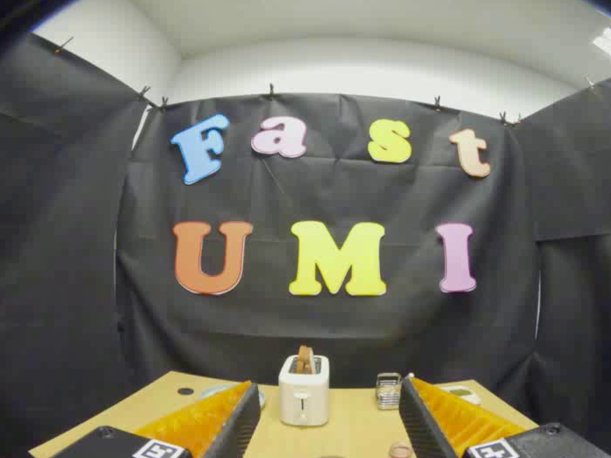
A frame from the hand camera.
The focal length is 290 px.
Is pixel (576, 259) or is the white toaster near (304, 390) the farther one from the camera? Pixel (576, 259).
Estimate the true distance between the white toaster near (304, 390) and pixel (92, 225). About 1049 mm.
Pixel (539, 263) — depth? About 944 mm.
